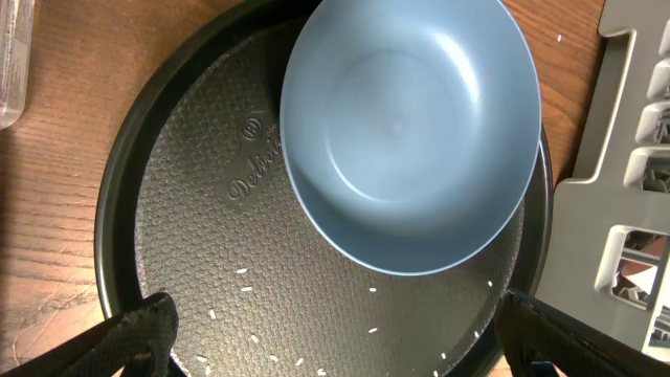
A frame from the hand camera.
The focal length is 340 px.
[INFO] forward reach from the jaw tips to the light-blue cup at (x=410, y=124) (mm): 193
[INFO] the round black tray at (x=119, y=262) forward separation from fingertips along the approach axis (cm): 8
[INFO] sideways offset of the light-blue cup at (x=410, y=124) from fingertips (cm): 6 right
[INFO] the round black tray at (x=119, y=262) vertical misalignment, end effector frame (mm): 51 down
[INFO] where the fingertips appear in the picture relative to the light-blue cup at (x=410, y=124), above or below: below
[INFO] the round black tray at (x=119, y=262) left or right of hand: left
